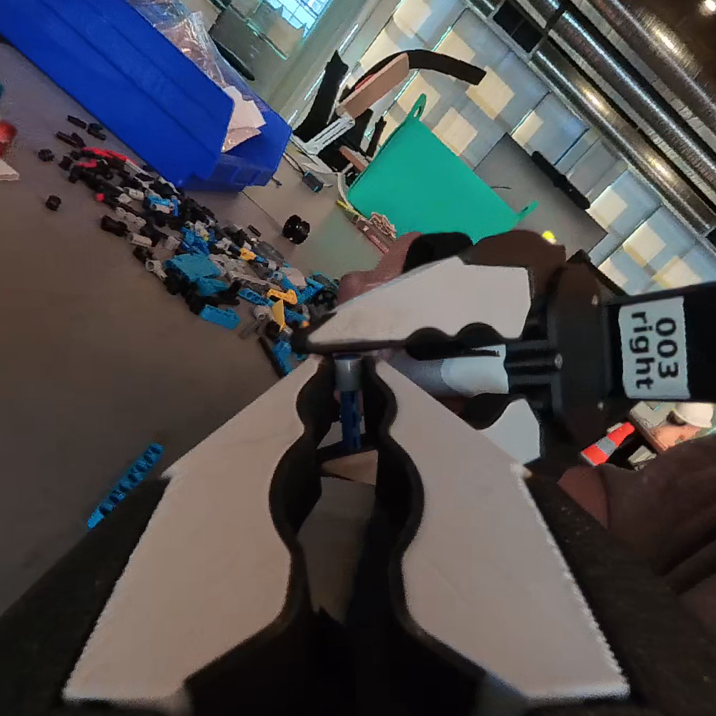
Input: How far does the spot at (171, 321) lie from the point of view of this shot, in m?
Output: 0.368 metres
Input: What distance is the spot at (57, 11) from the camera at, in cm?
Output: 55.7 centimetres
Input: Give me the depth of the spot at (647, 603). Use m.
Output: 0.071 metres
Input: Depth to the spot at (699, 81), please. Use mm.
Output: 4647 millimetres
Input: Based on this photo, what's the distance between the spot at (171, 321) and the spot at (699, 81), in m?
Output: 5.460 metres
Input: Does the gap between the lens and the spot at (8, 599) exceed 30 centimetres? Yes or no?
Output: no
